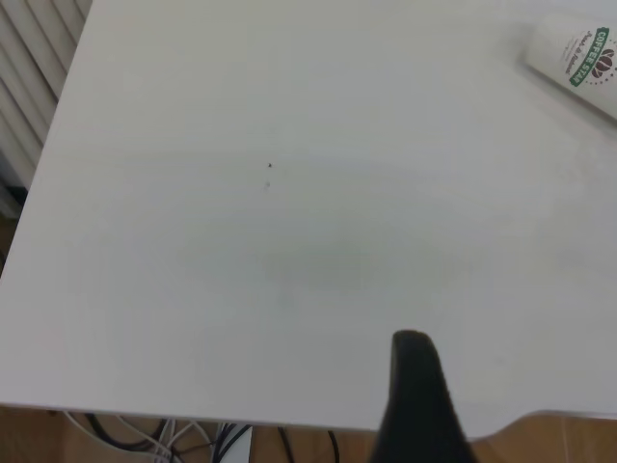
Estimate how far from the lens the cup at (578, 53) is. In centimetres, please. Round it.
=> 54
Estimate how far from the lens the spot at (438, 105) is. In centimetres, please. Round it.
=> 59
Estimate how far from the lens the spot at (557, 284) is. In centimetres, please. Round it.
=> 51
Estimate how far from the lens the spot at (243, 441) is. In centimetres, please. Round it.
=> 143
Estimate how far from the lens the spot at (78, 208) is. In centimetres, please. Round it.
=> 55
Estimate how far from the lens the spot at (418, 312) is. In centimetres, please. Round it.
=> 50
